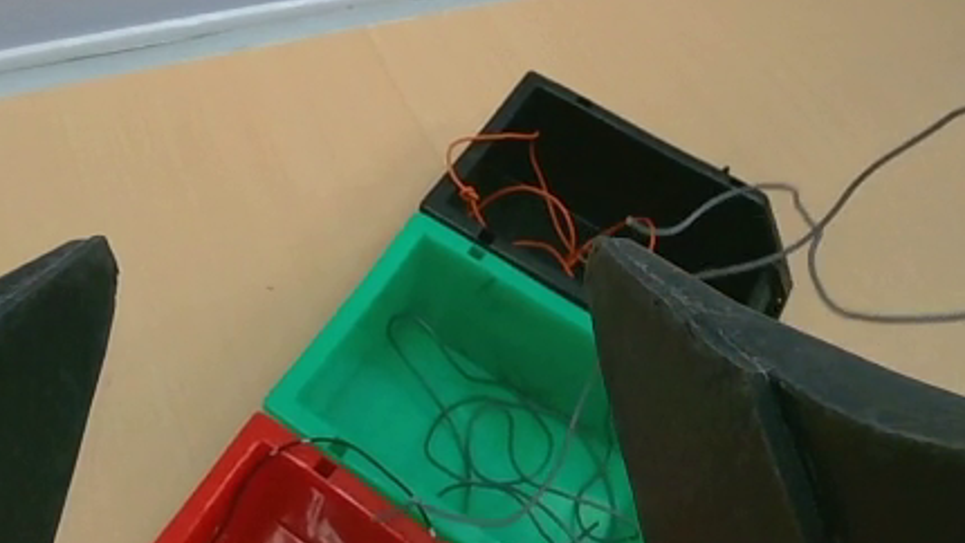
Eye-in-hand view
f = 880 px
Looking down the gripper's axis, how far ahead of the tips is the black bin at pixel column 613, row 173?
8.4 inches forward.
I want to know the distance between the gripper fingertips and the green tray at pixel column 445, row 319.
approx 11.4 inches
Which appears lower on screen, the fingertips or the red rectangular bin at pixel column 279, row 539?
In the photo, the red rectangular bin at pixel column 279, row 539 appears lower than the fingertips.
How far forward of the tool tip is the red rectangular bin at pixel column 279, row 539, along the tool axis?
That'd be 1.1 inches.
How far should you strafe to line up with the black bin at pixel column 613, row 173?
Around 5.2 inches right.
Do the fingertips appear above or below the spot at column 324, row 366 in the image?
In the image, the fingertips are above the spot at column 324, row 366.
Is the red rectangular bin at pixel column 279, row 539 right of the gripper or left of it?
I'd say left.
